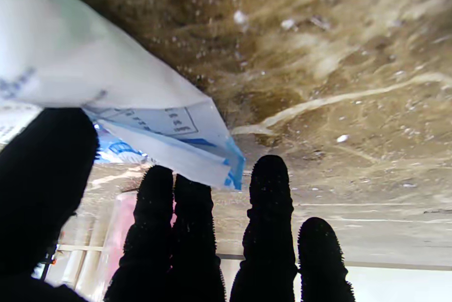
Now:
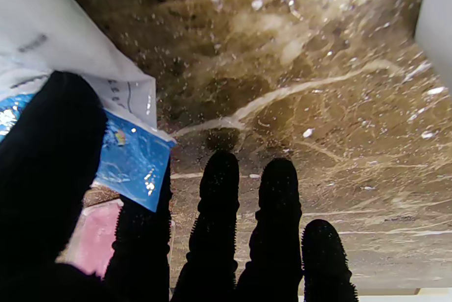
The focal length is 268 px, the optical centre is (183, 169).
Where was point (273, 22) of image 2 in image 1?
[306, 40]
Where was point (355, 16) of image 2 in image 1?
[404, 32]
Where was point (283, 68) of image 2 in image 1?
[316, 82]
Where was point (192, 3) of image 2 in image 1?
[215, 26]
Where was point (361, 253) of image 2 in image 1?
[396, 237]
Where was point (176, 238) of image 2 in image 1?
hidden
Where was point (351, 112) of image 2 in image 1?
[393, 120]
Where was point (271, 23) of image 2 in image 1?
[303, 41]
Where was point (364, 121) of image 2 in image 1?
[407, 128]
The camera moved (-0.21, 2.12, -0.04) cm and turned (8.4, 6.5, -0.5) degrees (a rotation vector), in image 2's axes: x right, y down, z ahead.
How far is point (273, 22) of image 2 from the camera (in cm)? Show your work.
In image 1: (306, 40)
Lens distortion: small
Corrected for the turn = (306, 40) rotated by (-8.4, -6.5, 0.5) degrees = (266, 91)
Parallax in y = 91 - 22 = 69 px
Pixels from centre = 91 - 169 = -78 px
Depth = (focal length * move down - pixels from centre * move ahead) / parallax = (268 * 2.12 - (-78) * (-0.04)) / 69 = (568.16 - 3.12) / 69 = 565.04 / 69 = 8.2 cm
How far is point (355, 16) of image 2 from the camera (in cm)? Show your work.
In image 1: (404, 32)
Lens distortion: small
Corrected for the turn = (404, 32) rotated by (-8.4, -6.5, 0.5) degrees = (348, 88)
Parallax in y = 88 - 16 = 72 px
Pixels from centre = 88 - 169 = -81 px
Depth = (focal length * move down - pixels from centre * move ahead) / parallax = (268 * 2.12 - (-81) * (-0.04)) / 72 = (568.16 - 3.24) / 72 = 564.92 / 72 = 7.8 cm
